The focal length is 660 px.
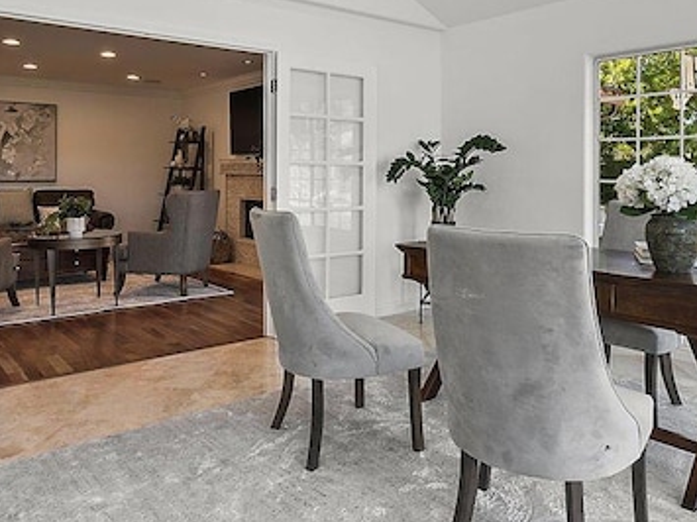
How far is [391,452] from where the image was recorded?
9.08ft

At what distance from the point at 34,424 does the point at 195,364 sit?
1.13m

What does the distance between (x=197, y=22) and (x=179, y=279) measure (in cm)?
344

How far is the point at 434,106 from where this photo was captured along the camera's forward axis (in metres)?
5.56

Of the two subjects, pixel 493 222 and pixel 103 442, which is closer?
pixel 103 442

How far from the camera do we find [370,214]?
5.20m

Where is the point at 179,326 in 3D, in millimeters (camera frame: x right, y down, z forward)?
(-1295, 496, 5019)

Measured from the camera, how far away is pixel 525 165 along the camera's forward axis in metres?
5.00

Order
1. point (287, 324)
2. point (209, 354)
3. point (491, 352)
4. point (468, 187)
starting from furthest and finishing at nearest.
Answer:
1. point (468, 187)
2. point (209, 354)
3. point (287, 324)
4. point (491, 352)

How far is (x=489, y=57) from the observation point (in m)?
5.14

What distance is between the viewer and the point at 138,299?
6056 mm

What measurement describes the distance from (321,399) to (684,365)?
2.61m

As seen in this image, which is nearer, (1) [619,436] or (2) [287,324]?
(1) [619,436]

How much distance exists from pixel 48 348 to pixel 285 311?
96.3 inches

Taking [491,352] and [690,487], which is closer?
[491,352]

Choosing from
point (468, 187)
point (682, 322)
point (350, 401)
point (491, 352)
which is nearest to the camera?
point (491, 352)

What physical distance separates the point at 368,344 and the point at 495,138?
3.03 meters

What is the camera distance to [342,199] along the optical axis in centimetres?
504

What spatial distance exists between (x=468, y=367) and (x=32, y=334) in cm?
387

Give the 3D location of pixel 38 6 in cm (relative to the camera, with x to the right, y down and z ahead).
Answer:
(-168, -138, 343)

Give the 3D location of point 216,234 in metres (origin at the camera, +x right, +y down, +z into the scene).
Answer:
(-1.76, -0.36, 8.70)

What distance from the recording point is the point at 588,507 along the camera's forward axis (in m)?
2.34

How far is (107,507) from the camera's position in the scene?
2299 mm
